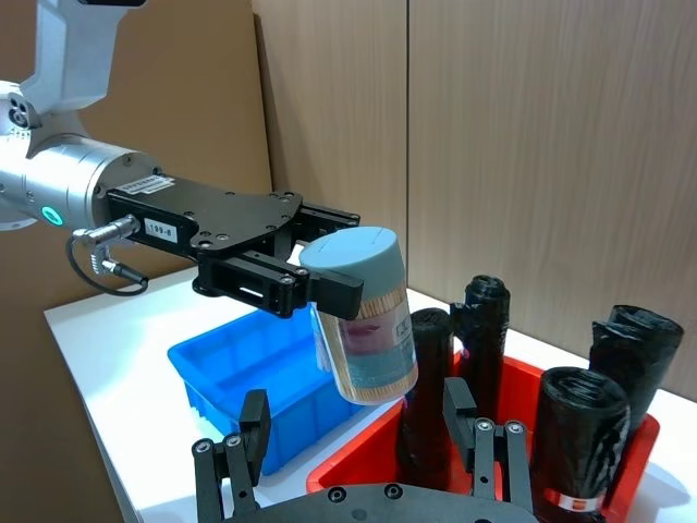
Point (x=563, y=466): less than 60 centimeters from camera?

yes

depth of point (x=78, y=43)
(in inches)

8.3 inches

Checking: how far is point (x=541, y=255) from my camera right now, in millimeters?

544 millimeters

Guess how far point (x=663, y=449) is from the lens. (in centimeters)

40.6 centimeters

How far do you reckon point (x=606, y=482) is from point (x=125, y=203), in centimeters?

31.0 centimeters

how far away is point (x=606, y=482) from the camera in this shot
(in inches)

9.7 inches

